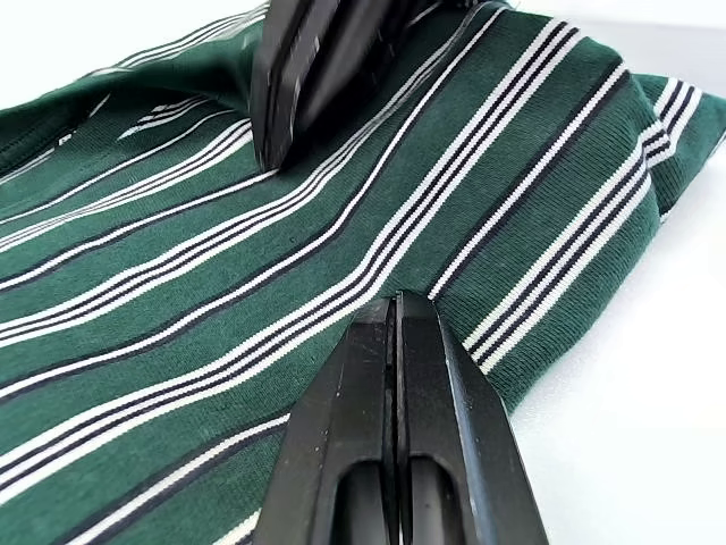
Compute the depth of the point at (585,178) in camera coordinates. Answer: 9.7 cm
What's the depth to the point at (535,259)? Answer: 9.6 cm
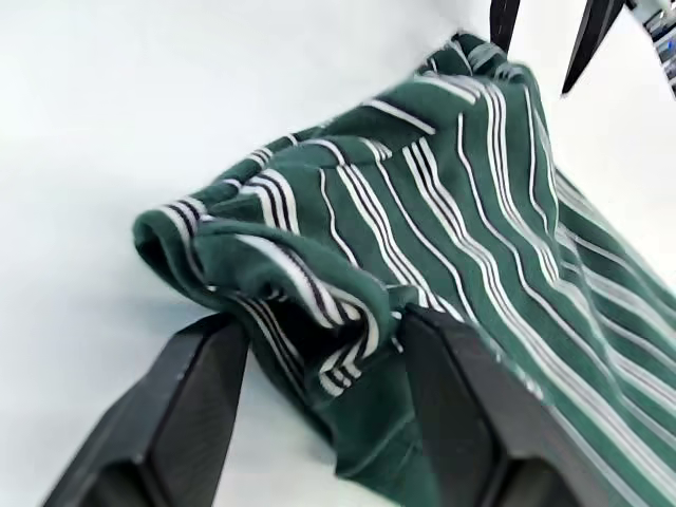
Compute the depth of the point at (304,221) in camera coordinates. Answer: 10.6 cm
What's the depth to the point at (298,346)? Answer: 9.3 cm
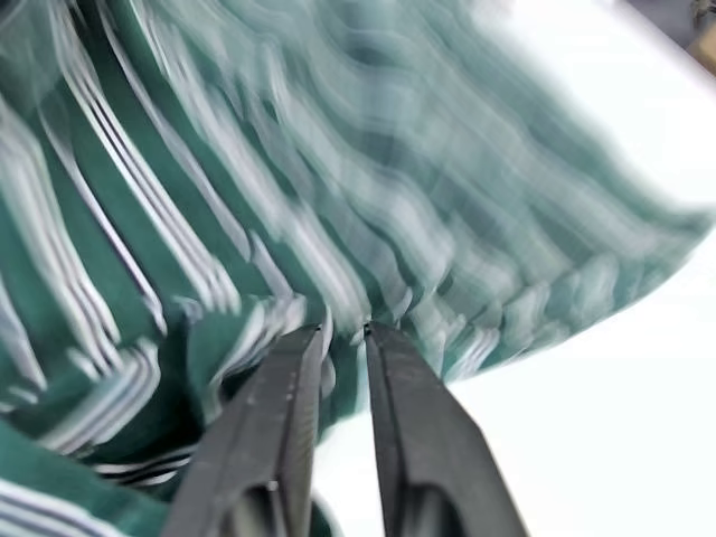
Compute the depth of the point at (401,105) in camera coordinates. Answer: 18.7 cm
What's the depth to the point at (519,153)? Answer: 20.4 cm
